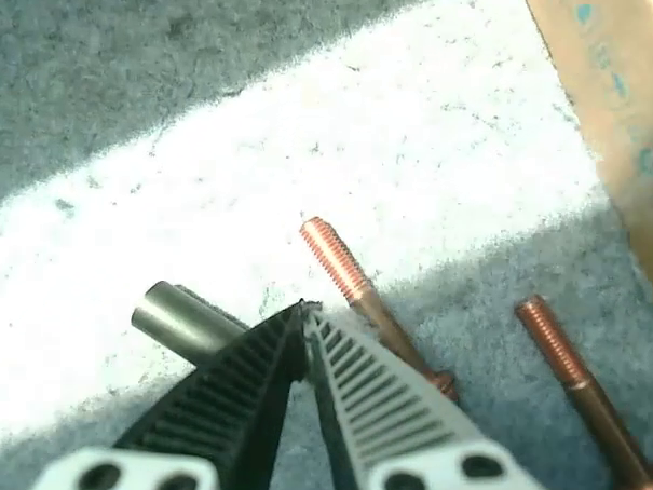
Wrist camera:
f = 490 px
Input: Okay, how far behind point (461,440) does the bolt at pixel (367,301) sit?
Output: 3.2 inches
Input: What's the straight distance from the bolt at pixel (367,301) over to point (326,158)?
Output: 2.1 inches
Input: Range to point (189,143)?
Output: 6.8 inches
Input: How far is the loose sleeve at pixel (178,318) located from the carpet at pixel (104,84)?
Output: 3.6 inches
